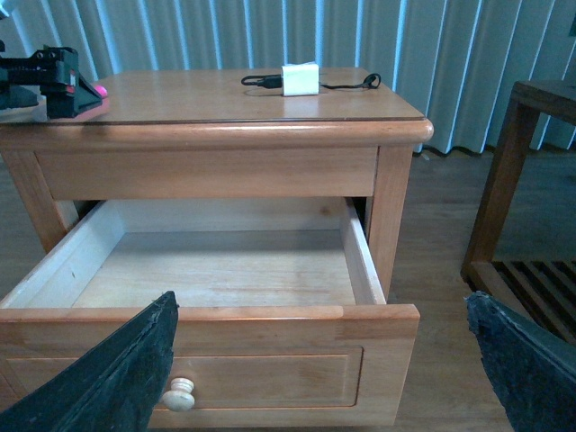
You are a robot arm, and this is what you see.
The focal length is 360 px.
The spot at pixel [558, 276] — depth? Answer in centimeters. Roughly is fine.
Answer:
82
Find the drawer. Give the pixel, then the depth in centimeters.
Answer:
[226, 313], 26 cm
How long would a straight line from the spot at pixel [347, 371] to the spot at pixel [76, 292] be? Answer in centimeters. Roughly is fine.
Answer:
33
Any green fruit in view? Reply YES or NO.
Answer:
NO
